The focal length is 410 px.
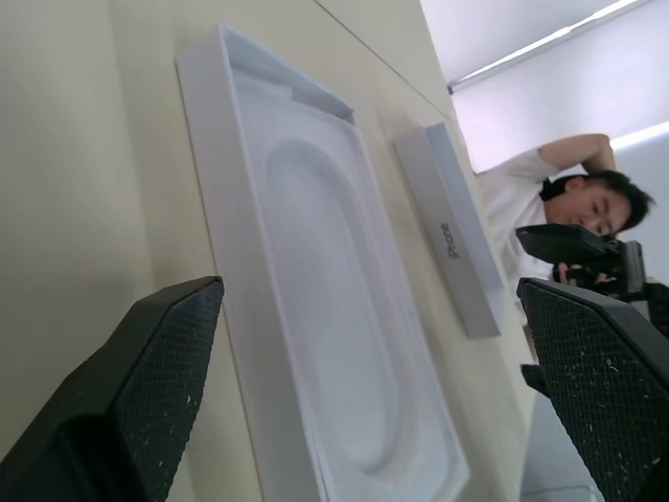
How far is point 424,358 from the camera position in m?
0.237

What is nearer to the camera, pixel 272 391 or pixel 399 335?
pixel 272 391

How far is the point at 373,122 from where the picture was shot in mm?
331

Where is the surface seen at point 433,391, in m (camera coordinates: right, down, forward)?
(0.055, 0.079, 0.235)

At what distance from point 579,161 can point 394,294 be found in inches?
38.70

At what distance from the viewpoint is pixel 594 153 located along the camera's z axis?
991 millimetres

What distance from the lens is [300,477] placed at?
0.368 ft

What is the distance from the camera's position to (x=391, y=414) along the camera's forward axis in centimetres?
19.6

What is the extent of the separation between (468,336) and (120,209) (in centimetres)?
32.7

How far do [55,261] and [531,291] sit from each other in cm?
11.1

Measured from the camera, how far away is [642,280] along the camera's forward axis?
0.220 meters

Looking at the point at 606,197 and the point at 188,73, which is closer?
the point at 188,73

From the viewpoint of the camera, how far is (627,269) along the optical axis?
0.221 meters

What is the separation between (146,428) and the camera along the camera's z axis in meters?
0.062

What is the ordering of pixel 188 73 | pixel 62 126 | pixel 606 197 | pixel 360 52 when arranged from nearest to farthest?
1. pixel 62 126
2. pixel 188 73
3. pixel 360 52
4. pixel 606 197

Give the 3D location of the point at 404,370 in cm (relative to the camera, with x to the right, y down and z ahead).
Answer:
(3.6, 6.3, 22.0)

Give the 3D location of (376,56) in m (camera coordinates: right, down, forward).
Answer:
(0.038, -0.188, 0.391)

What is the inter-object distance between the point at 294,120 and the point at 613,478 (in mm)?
177

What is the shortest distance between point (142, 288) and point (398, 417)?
5.57 inches

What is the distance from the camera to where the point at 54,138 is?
102 mm

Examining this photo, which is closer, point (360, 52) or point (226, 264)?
point (226, 264)

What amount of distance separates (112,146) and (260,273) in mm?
55

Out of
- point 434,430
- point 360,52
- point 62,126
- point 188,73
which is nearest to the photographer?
point 62,126
